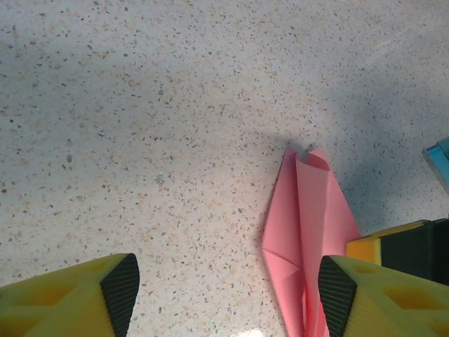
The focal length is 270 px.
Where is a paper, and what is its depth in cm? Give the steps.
Pixel: (311, 225)
Opposite edges: (264, 231), (344, 253)
Size in the image = √((344 − 264)² + (253 − 231)²) = 83 px
Physical size ≈ 7.6 cm
Distance from the camera = focal length × physical size / size in the image = 270 × 7.6 / 83 = 24.7 cm
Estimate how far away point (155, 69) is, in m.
0.22
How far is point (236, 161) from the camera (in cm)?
24.1
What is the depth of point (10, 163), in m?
0.17
